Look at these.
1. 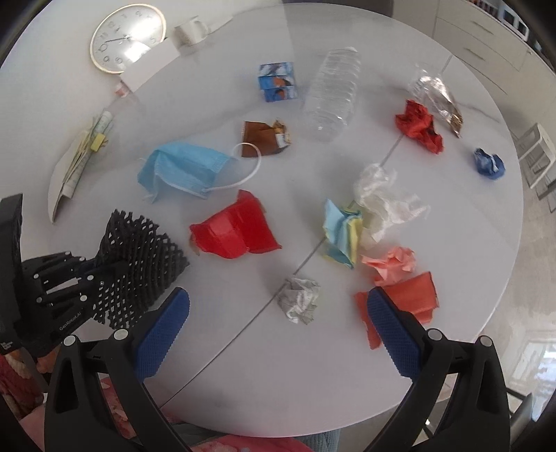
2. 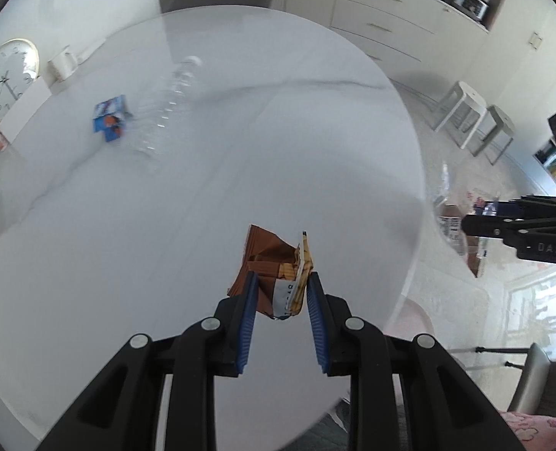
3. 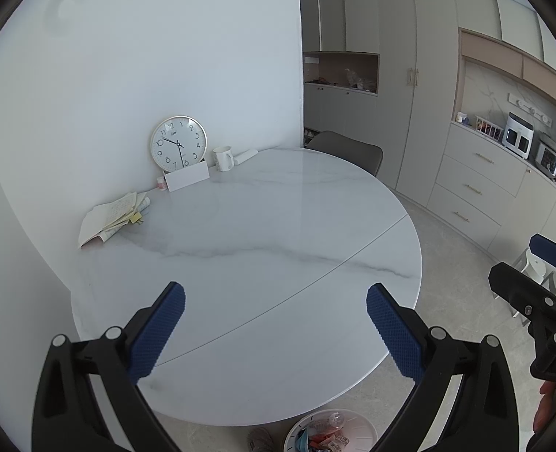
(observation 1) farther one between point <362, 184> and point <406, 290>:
Point <362, 184>.
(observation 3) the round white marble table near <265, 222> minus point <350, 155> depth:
-332 millimeters.
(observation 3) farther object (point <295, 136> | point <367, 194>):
Point <295, 136>.
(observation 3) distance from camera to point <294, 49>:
918 millimeters.
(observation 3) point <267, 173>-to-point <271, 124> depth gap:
166 millimeters.
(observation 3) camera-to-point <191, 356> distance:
383 millimeters.
